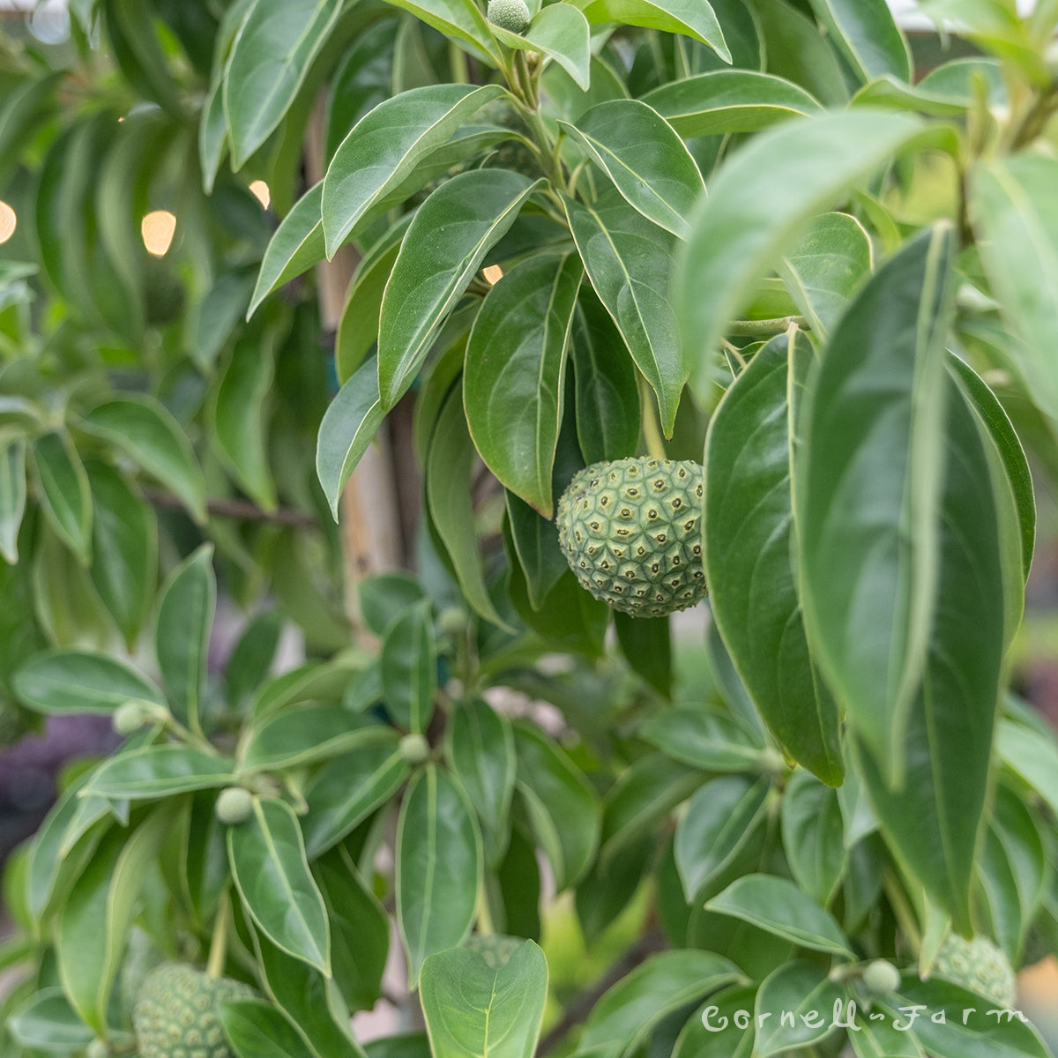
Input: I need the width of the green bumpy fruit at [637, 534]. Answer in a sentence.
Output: The green bumpy fruit at [637, 534] is approximately 25 mm in width.
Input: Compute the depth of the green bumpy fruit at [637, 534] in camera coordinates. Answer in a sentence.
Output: In camera coordinates, the green bumpy fruit at [637, 534] has a depth of 254 mm.
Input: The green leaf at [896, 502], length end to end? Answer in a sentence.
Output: Judging from the image, the green leaf at [896, 502] is about 64 mm long.
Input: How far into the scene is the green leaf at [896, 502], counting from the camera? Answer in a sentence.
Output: The depth of the green leaf at [896, 502] is 180 mm.
